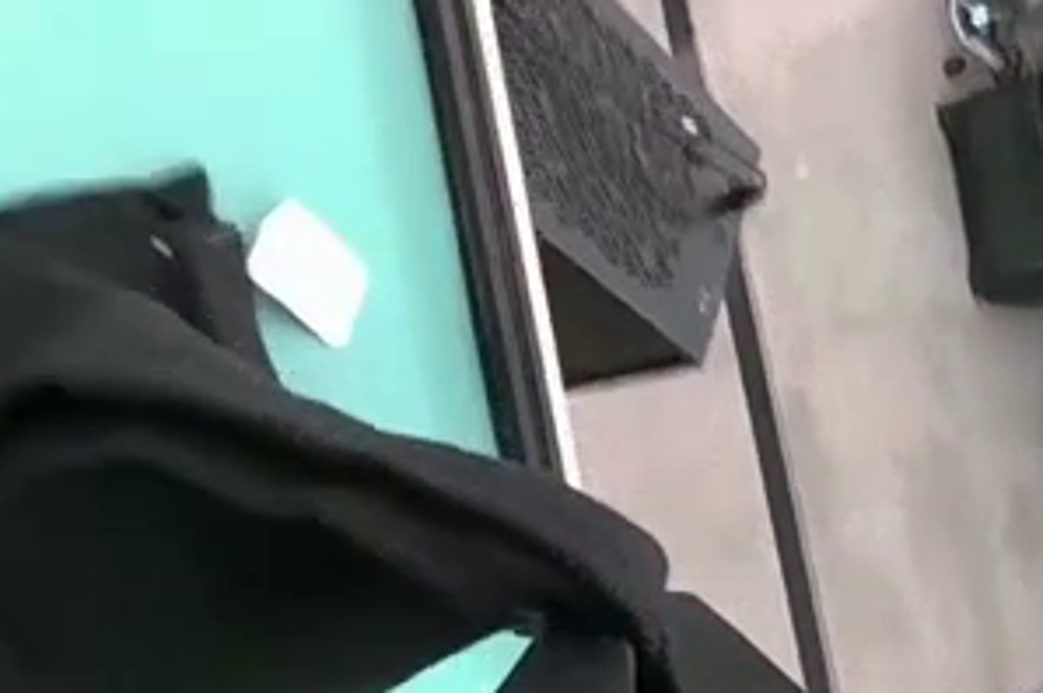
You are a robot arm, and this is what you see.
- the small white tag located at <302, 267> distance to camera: 16 in
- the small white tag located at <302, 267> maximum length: 2 in
